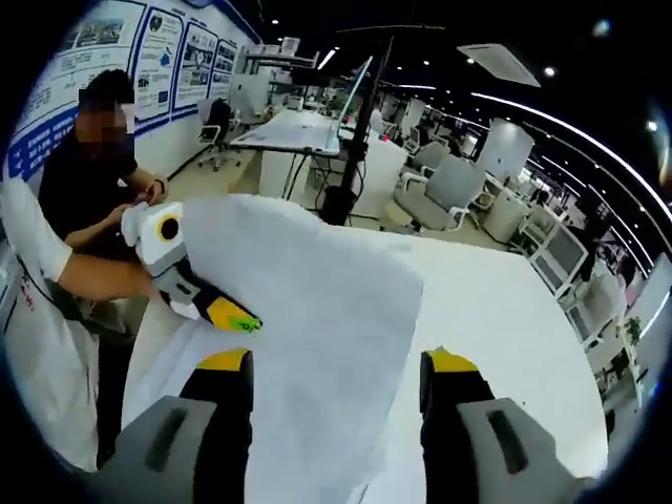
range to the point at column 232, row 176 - 234.6 centimeters
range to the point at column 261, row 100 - 335.2 centimeters
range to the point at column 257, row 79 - 305.2 centimeters
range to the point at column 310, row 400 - 20.1 centimeters
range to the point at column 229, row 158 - 270.0 centimeters
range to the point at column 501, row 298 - 44.0 centimeters
